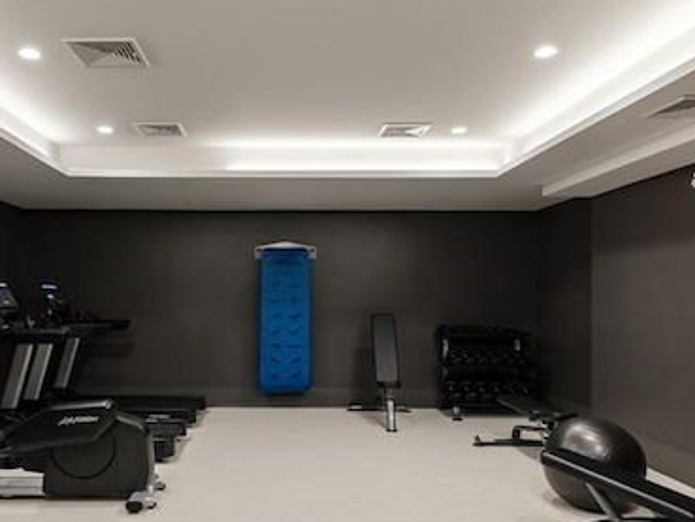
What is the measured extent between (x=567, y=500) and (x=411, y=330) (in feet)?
10.6

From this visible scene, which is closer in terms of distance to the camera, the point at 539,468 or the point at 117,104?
the point at 117,104

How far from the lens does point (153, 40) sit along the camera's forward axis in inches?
115

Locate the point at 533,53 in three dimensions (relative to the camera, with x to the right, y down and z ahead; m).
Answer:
(1.06, -1.21, 3.43)

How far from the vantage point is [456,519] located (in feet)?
11.1

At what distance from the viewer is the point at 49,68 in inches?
127

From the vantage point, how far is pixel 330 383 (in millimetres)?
6618

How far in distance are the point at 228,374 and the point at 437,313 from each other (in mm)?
2645

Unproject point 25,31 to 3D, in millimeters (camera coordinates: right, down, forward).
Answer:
(-1734, -1235, 2752)

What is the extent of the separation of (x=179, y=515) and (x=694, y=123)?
13.2 ft

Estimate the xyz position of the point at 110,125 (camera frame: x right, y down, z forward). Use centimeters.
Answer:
(-197, -112, 432)

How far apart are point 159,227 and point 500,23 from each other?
4.69 meters

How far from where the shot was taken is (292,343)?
20.6 feet

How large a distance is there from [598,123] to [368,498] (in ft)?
9.28

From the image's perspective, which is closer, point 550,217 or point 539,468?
point 539,468

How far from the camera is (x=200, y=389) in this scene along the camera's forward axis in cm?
641

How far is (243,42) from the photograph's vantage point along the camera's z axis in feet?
9.94

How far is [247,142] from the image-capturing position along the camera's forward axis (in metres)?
4.96

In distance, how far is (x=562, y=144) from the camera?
4.19m

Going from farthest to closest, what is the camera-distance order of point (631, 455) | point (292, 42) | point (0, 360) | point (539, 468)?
point (0, 360)
point (539, 468)
point (631, 455)
point (292, 42)

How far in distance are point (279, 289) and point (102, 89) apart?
3.20 meters

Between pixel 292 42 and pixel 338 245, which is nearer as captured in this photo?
pixel 292 42

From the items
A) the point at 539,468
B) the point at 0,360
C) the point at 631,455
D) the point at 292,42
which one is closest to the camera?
the point at 292,42
